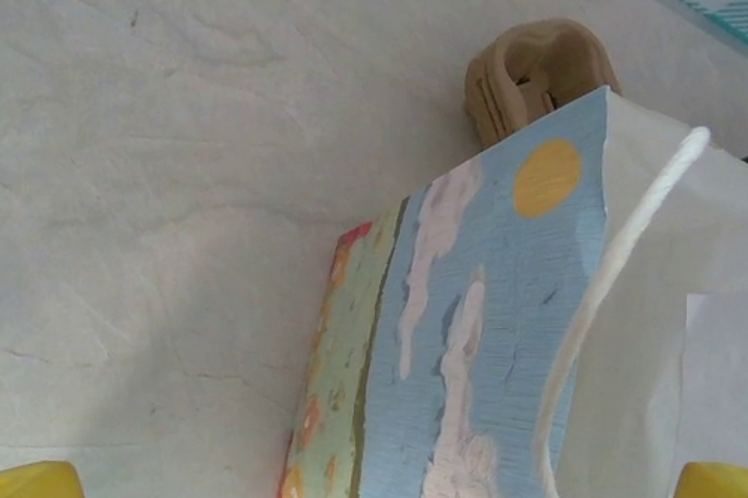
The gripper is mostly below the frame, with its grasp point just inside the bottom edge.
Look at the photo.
Prompt: Work out where to send the fingers, relative to themselves, to reach the brown pulp cup carrier. Reply in plain English.
Response: 130 millimetres to the right, 18 millimetres up and 414 millimetres forward from the fingertips.

